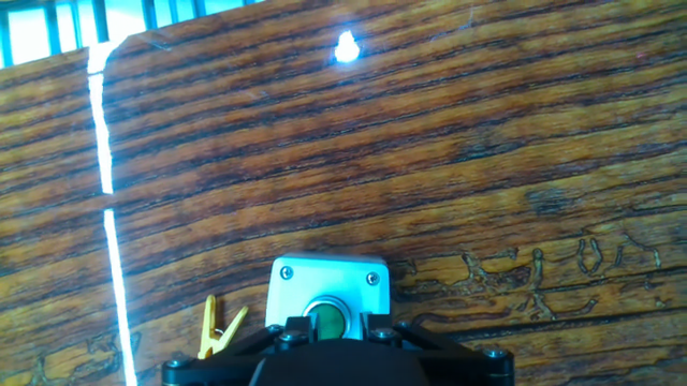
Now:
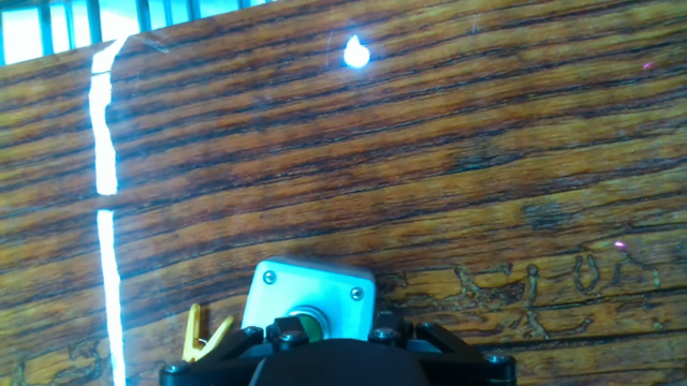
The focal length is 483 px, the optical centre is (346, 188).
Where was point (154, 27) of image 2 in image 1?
[159, 25]
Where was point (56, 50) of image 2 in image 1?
[63, 50]
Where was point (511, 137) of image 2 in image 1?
[513, 126]
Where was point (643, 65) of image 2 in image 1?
[639, 54]
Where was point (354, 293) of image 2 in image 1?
[370, 278]
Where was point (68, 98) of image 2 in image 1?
[76, 96]
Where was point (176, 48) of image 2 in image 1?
[182, 46]
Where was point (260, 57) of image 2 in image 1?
[266, 52]
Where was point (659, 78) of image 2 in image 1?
[655, 66]
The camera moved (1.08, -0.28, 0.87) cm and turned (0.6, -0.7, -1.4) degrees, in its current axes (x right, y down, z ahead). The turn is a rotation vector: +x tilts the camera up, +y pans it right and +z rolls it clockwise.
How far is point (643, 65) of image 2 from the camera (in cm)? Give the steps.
In image 1: (639, 54)
Lens distortion: small
With the camera's turn undone = (639, 54) rotated by (-0.6, 0.7, 1.4) degrees = (649, 66)
Parallax in x = 649 − 643 = 6 px, too small to triangulate
Depth by eye ≈ 35.5 cm
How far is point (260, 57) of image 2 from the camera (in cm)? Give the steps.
In image 1: (266, 52)
Lens distortion: small
With the camera's turn undone = (266, 52) rotated by (-0.6, 0.7, 1.4) degrees = (276, 56)
Parallax in x = 276 − 260 = 16 px
Pixels from centre = 276 − 346 = -70 px
Depth = (focal length × move right − pixels from centre × move ahead) ÷ parallax = (483 × 1.08 − (-70) × 0.87) ÷ 16 = (521.64 − (-60.9)) ÷ 16 = 582.54 ÷ 16 = 36.4 cm
